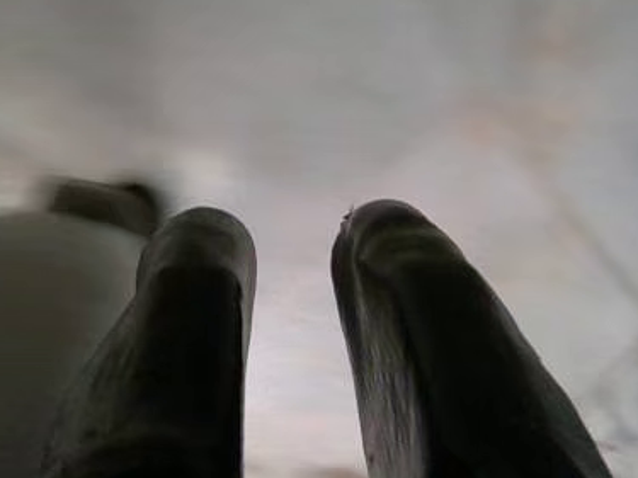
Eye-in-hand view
So how far away from us is the point at x=540, y=68 in this picture?
71.3 cm
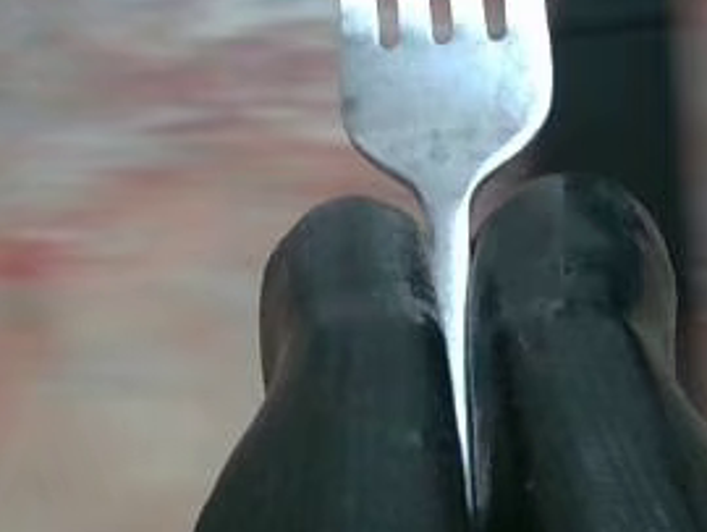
So how far away from us is the point at x=375, y=446 in this picture?
6.7 cm
